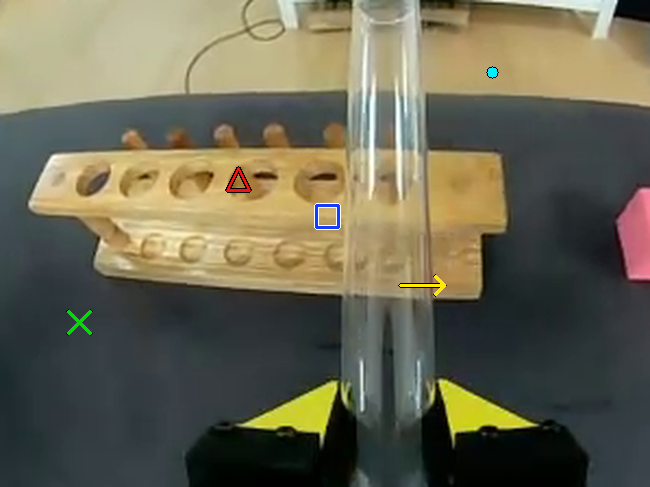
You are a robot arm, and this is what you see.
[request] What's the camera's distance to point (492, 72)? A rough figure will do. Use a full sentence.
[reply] The estimated depth of point (492, 72) from the camera is 131 centimeters.
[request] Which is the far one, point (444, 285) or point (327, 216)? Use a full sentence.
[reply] Ranking point (444, 285) and point (327, 216) by depth, the farther comes out as point (444, 285).
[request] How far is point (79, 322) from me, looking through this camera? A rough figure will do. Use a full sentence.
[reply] From the lens, point (79, 322) is about 27 centimeters away.
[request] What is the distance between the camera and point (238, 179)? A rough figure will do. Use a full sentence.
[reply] Looking through the camera, point (238, 179) is about 20 centimeters away.
